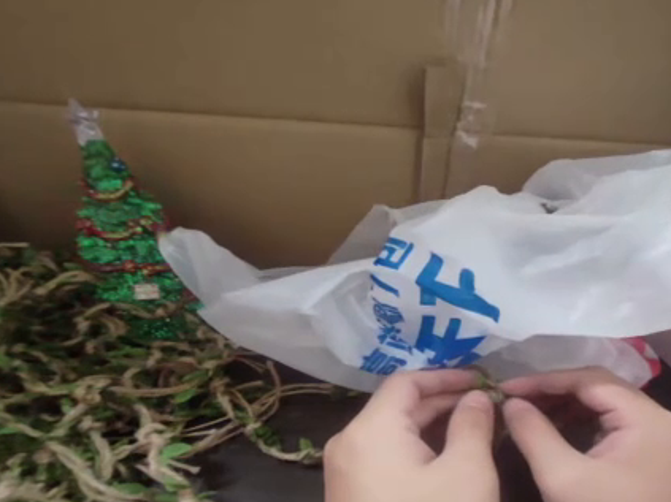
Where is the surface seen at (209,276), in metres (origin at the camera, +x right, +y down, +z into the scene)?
(-0.073, 0.023, 0.321)

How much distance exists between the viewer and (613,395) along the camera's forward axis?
20.1 centimetres

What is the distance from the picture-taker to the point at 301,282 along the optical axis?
24.7cm

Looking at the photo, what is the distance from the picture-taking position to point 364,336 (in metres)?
0.26

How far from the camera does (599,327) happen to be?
0.20m

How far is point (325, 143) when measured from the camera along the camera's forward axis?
1.308 ft

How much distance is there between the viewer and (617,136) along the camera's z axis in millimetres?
362

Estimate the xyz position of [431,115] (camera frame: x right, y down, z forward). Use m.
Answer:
(0.067, -0.118, 0.366)

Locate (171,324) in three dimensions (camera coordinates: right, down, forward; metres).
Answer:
(-0.118, 0.074, 0.390)

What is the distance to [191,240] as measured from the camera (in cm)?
33.9

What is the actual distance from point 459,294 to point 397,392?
0.218ft

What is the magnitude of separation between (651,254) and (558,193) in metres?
0.13

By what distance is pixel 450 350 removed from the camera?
0.24m

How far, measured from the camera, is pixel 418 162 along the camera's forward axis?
0.39 metres

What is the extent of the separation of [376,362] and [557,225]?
126 millimetres
